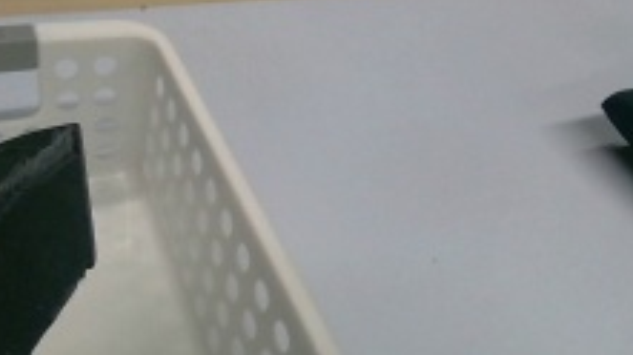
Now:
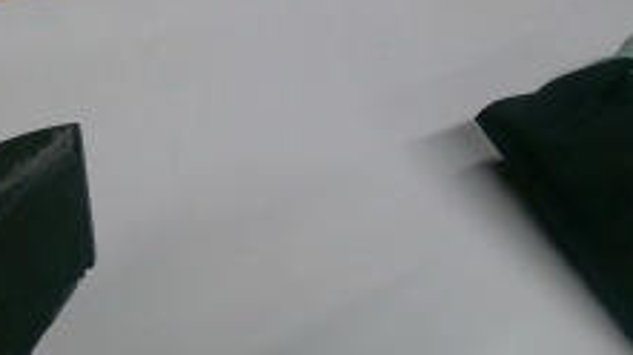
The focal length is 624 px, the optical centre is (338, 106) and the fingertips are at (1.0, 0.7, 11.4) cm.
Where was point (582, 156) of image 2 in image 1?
out of view
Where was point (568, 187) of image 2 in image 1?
out of view
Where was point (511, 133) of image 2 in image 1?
out of view
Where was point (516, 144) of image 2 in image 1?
out of view
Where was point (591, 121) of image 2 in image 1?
out of view
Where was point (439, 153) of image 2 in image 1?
[568, 135]
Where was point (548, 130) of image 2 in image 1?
out of view
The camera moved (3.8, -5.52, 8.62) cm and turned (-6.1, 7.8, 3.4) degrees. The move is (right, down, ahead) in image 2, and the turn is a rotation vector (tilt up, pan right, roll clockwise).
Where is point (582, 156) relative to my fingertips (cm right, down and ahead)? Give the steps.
Match in image 1: out of view, so can't triangulate
Estimated depth ~ 28.1 cm
Right of the camera = (x - centre x) * depth / focal length = (582 - 338) * 28.1 / 624 = 11.0 cm
Down from the camera = (y - centre y) * depth / focal length = (156 - 106) * 28.1 / 624 = 2.3 cm
Offset = (right, down, depth) - fingertips = (11.0, 2.3, 28.1) - (1.0, 0.7, 11.4) = (10.0, 1.6, 16.7) cm
Would the fingertips close on that exact spot? no
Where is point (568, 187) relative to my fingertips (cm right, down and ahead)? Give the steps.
Match in image 1: out of view, so can't triangulate
Estimated depth ~ 27.8 cm
Right of the camera = (x - centre x) * depth / focal length = (568 - 338) * 27.8 / 624 = 10.2 cm
Down from the camera = (y - centre y) * depth / focal length = (187 - 106) * 27.8 / 624 = 3.6 cm
Offset = (right, down, depth) - fingertips = (10.2, 3.6, 27.8) - (1.0, 0.7, 11.4) = (9.2, 2.9, 16.4) cm
Would the fingertips close on that exact spot? no
